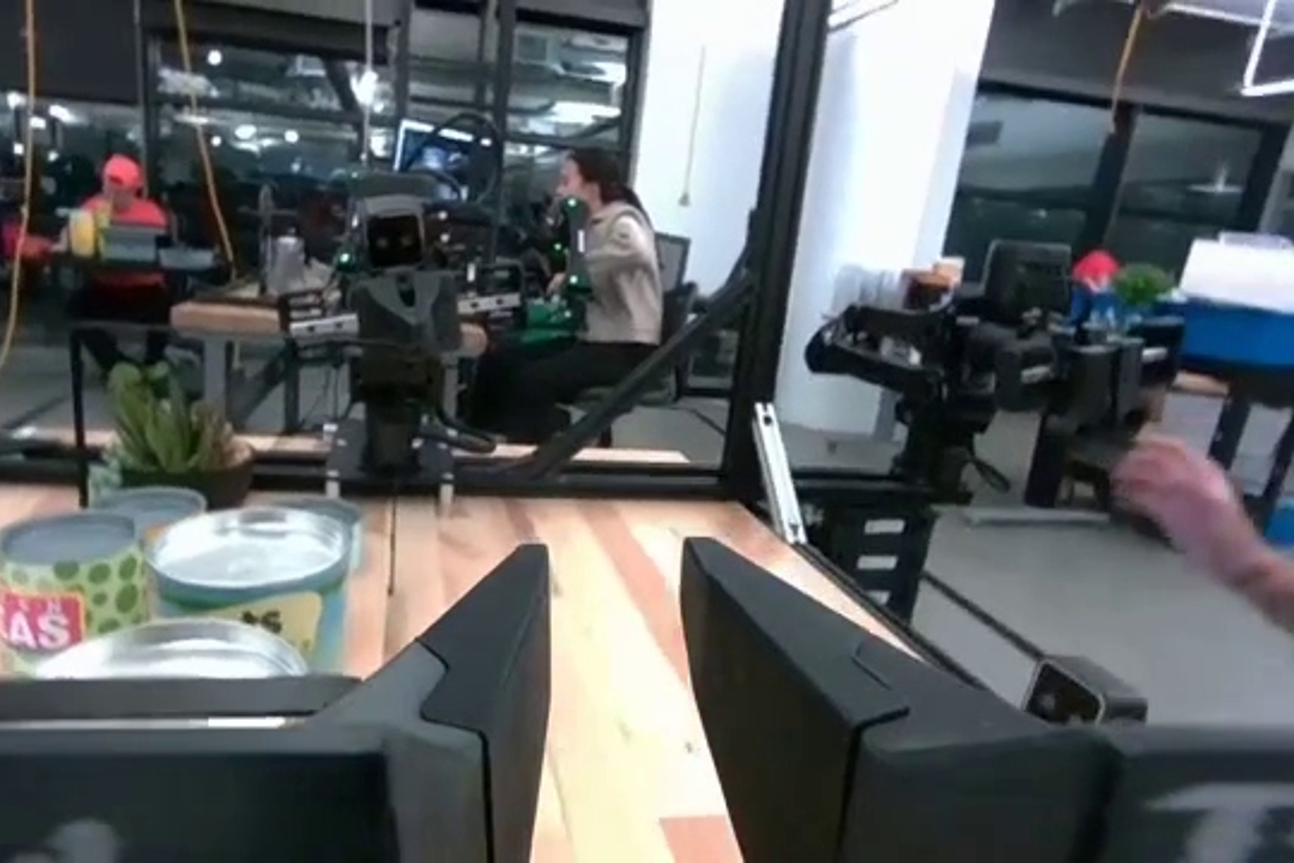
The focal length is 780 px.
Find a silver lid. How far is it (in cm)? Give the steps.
Position in the image: (168, 648)
Opposite edges: (70, 648), (293, 648)
Span in pixels = 293 - 70 = 223 px
Real span ≈ 5.5 cm
Depth = focal length * real span / span in pixels = 780 * 5.5 / 223 = 19.2 cm
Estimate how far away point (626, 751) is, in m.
0.403
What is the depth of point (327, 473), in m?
0.730
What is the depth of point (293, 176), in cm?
385.1
